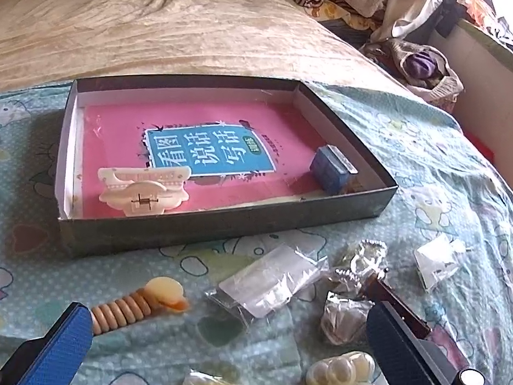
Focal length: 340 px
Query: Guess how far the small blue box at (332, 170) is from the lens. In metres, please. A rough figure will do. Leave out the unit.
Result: 0.32
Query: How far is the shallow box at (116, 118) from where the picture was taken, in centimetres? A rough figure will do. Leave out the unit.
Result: 36
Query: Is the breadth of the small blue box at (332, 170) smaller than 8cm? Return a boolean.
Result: true
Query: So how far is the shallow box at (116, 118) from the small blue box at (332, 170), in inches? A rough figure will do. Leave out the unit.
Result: 9
